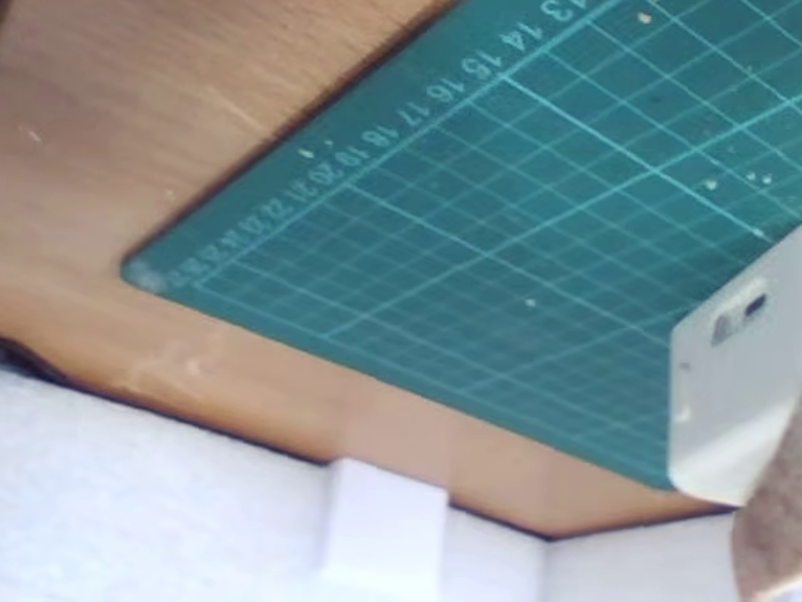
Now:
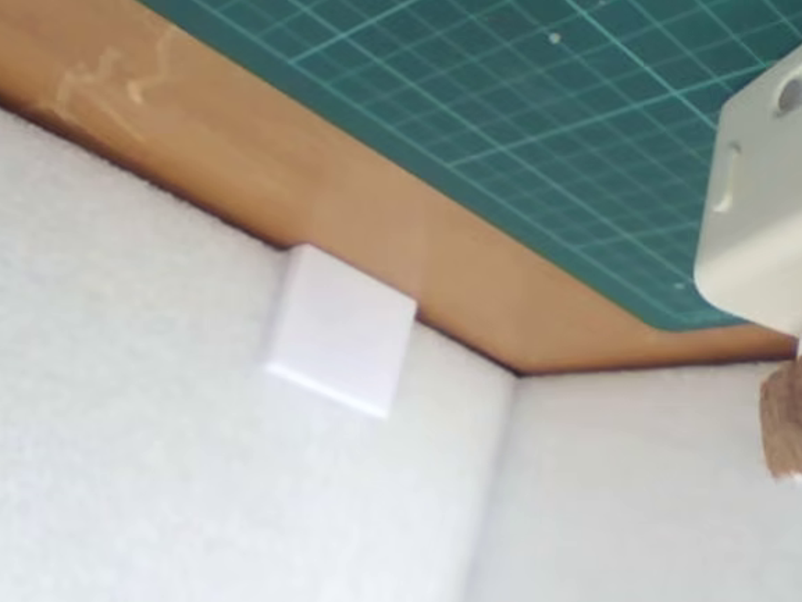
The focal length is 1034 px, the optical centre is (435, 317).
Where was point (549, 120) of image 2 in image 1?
[537, 353]
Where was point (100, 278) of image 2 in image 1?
[176, 521]
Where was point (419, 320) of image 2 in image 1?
[451, 506]
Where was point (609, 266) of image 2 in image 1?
[608, 448]
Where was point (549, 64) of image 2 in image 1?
[530, 318]
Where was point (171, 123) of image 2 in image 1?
[224, 384]
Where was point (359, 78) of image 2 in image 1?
[379, 341]
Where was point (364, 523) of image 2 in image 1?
out of view
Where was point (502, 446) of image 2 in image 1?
out of view
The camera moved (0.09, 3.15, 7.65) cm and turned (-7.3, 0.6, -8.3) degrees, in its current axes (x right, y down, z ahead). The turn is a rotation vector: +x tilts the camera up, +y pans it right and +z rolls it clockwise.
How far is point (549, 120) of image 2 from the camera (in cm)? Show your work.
Match in image 1: (537, 353)
Lens distortion: small
Without the rotation = (537, 353) rotated by (7.3, -0.6, 8.3) degrees = (530, 235)
Disparity in y = 235 - 120 = 115 px
Pixels from centre = 235 - 317 = -82 px
Depth = (focal length * move down - pixels from centre * move ahead) / disparity = (1034 * 3.15 - (-82) * 7.65) / 115 = (3257.1 - (-627.3)) / 115 = 3884.4 / 115 = 33.8 cm
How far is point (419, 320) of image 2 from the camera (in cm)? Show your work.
Match in image 1: (451, 506)
Lens distortion: small
Without the rotation = (451, 506) rotated by (7.3, -0.6, 8.3) degrees = (422, 372)
Disparity in y = 372 - 320 = 52 px
Pixels from centre = 372 - 317 = 55 px
Depth = (focal length * move down - pixels from centre * move ahead) / disparity = (1034 * 3.15 - 55 * 7.65) / 52 = (3257.1 - 420.75) / 52 = 2836.35 / 52 = 54.5 cm
